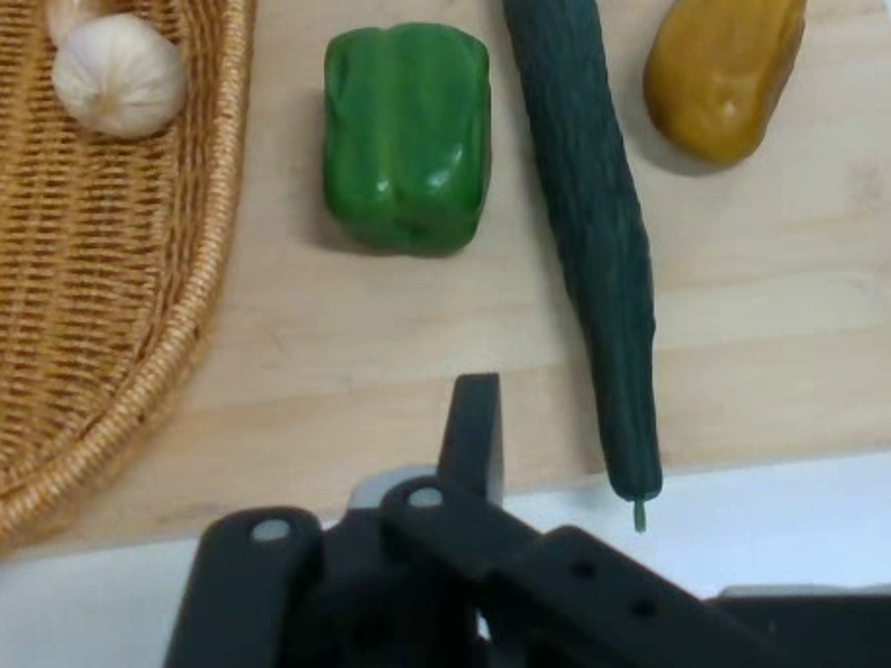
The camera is 44.9 cm above the work surface.
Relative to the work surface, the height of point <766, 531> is 0.0 cm.
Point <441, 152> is 7.2 cm above the work surface.
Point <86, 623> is 0.0 cm above the work surface.
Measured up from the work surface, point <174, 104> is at 4.0 cm.
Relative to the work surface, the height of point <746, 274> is 1.5 cm.
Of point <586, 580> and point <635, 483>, point <635, 483> is lower.
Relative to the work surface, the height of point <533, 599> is 33.4 cm.
